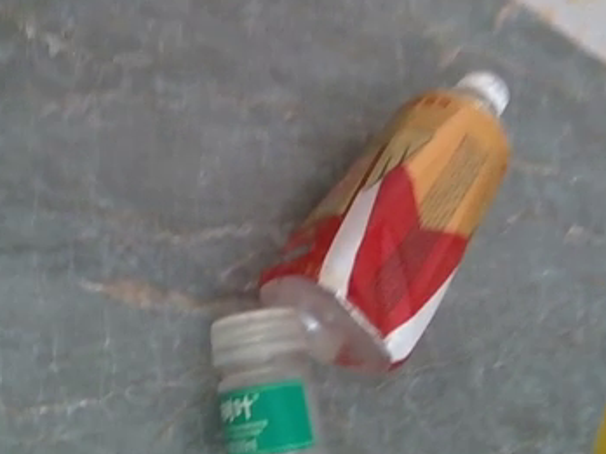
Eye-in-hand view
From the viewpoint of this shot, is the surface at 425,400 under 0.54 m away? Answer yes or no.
Yes
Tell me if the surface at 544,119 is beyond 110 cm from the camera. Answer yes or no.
No
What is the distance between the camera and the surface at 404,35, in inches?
16.9 in or so.
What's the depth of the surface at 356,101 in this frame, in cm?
I'd say 39.6 cm.
